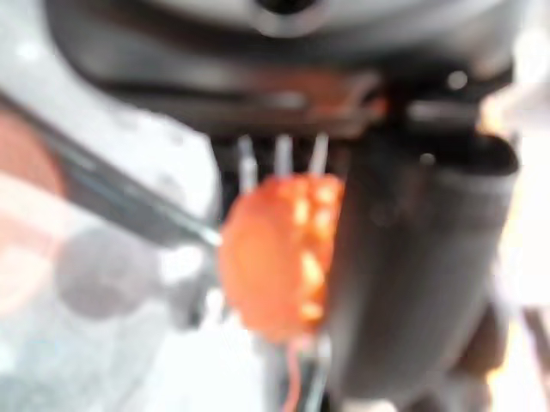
larger camera distance the spot at 124,287 or the spot at 200,127:
spot at 124,287
the spot at 58,234 distance from lens (millimetres):
243
the spot at 218,138 or the spot at 28,214 farther away:
spot at 28,214
distance from camera to the spot at 64,158 (millimetres):
257
depth reading for the spot at 7,134 (millimetres):
230
